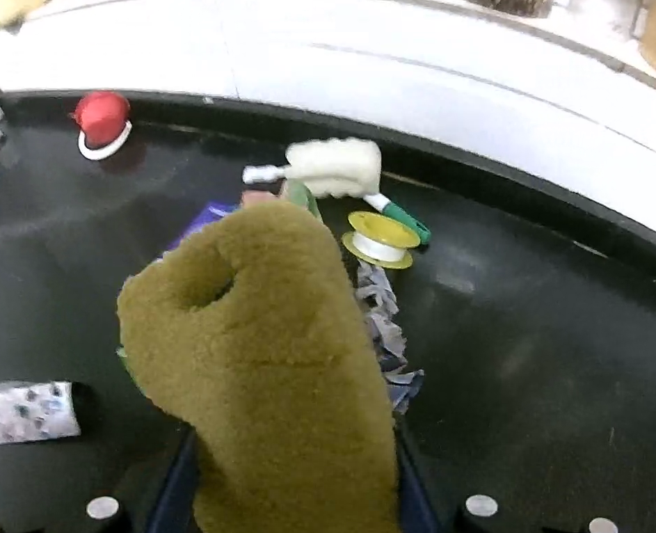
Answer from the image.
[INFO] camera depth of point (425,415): 266mm
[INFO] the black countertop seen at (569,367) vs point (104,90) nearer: the black countertop seen at (569,367)
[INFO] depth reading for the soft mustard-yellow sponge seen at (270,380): 97mm
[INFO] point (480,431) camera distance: 258mm
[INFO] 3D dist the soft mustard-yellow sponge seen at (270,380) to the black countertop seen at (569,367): 274mm
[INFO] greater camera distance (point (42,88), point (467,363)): point (42,88)
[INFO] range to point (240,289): 102mm
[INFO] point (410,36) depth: 297mm
